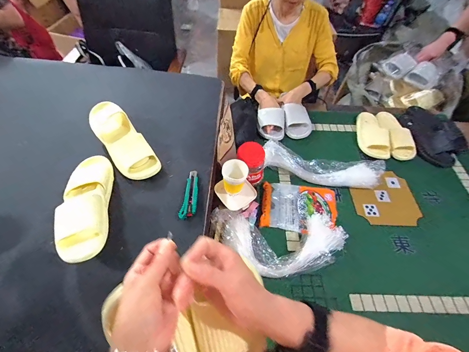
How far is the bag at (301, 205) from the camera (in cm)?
77.9
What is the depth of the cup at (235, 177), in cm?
71.7
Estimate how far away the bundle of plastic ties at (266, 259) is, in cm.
68.3
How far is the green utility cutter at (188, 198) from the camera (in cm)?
67.5
